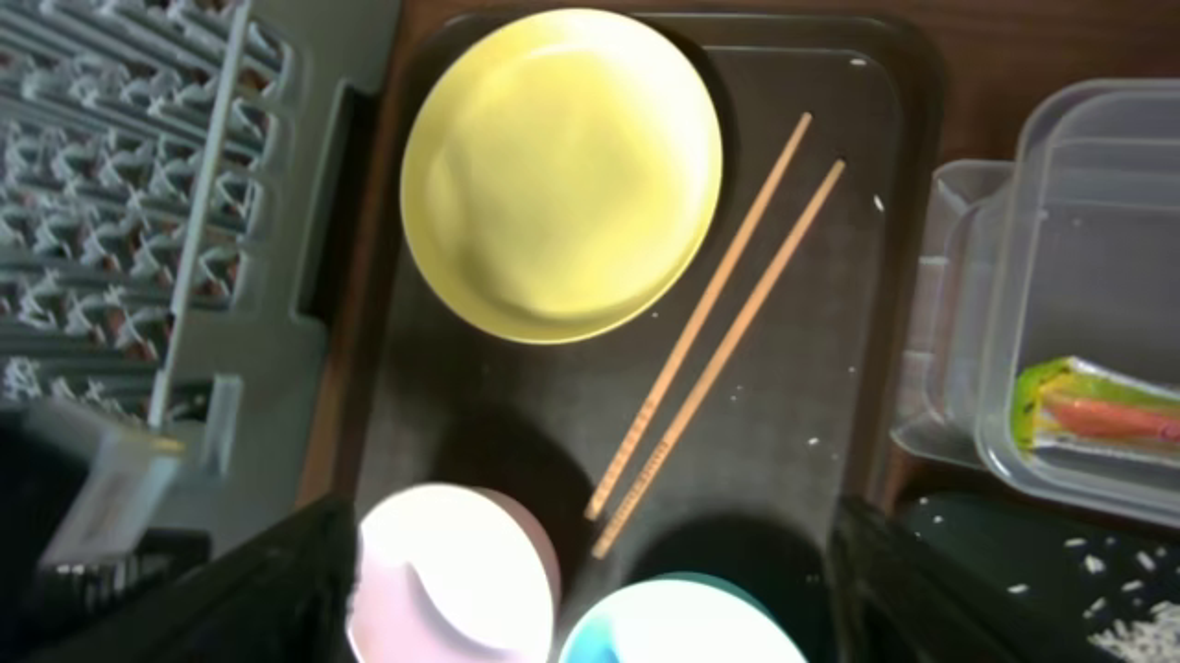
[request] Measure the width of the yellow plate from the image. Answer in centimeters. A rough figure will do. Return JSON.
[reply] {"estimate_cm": 19}
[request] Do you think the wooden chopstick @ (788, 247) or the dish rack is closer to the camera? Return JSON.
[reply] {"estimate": "wooden chopstick"}
